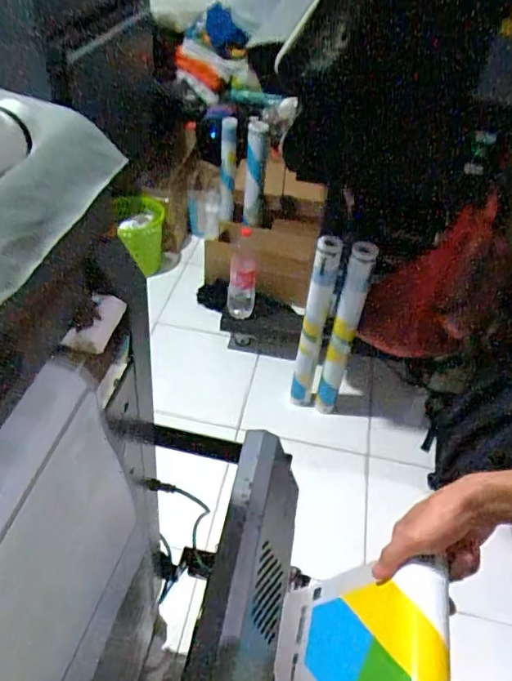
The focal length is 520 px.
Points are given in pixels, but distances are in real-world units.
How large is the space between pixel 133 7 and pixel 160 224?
2.164ft

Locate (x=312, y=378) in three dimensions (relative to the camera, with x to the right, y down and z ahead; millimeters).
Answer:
(177, 118, 1605)

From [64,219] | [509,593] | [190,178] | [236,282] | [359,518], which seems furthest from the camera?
[190,178]

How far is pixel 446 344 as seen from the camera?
143.6cm

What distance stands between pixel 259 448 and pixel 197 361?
121.7cm

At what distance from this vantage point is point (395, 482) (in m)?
1.451

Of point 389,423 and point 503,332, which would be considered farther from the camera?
point 389,423

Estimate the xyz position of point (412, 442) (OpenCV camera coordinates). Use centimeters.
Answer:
(47.0, 30.8, 155.1)

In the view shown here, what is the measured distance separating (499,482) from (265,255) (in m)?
1.237

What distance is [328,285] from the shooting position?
1.306m

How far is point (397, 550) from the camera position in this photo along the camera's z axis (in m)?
0.514

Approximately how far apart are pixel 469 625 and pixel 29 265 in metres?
1.316

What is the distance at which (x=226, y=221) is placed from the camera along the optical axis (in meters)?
1.883

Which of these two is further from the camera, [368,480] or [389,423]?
[389,423]

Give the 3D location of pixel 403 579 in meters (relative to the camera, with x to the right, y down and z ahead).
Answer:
(0.146, 0.236, 0.510)

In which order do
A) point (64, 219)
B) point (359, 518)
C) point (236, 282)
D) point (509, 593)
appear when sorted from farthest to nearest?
point (236, 282) > point (359, 518) > point (509, 593) > point (64, 219)

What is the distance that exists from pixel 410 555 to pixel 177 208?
165.3cm

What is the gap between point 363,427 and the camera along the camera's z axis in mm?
1570

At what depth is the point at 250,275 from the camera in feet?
5.195

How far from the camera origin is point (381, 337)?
1.425 meters

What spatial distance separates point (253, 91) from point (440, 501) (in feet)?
6.038

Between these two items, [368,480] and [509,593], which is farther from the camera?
[368,480]

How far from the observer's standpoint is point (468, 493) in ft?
1.619
